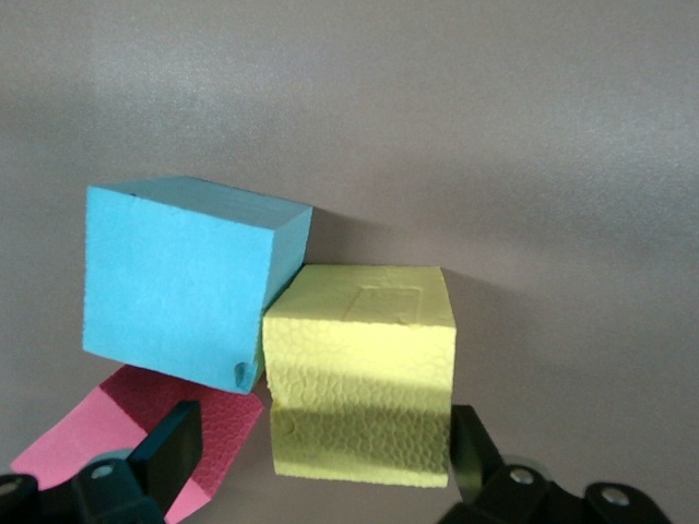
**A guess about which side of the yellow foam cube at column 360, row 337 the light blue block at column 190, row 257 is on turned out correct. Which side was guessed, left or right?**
Left

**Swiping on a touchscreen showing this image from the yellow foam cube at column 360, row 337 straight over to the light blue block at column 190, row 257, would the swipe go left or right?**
Left

